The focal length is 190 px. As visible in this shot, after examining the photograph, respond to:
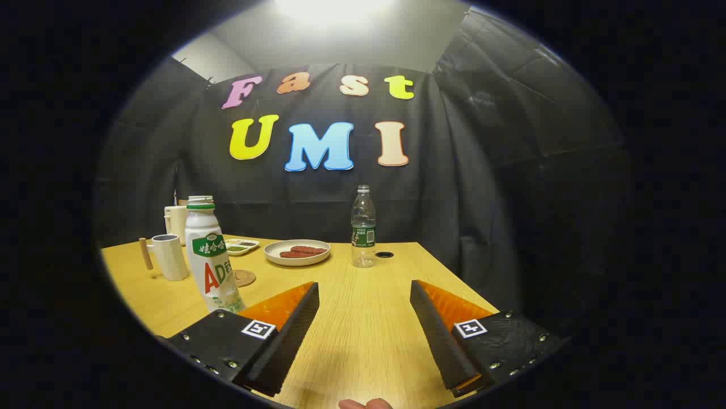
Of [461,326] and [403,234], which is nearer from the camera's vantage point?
[461,326]

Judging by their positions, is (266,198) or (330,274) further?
(266,198)

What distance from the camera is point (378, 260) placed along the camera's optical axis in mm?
505

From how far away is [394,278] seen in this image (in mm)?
376

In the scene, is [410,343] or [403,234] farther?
[403,234]

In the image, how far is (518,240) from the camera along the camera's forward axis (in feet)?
1.962

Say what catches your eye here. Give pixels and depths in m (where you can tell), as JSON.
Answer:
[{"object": "white juice bottle", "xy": [211, 258], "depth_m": 0.156}, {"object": "table", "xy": [363, 334], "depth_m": 0.186}, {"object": "cup", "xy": [170, 257]}]

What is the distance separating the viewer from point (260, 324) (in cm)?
6.4

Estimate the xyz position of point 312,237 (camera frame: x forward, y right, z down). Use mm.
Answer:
(838, -252, 140)

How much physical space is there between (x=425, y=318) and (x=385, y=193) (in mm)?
788

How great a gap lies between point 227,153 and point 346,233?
82.6 cm

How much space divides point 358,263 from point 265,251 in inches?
9.97

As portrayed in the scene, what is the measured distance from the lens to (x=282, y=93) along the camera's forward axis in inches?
30.94

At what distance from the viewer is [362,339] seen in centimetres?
17.4

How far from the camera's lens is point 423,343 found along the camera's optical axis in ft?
0.519

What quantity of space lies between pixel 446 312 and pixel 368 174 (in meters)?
0.817

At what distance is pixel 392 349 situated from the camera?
0.154 metres

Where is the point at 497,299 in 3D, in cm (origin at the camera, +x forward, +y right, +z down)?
(61.2, 61.5, 46.8)
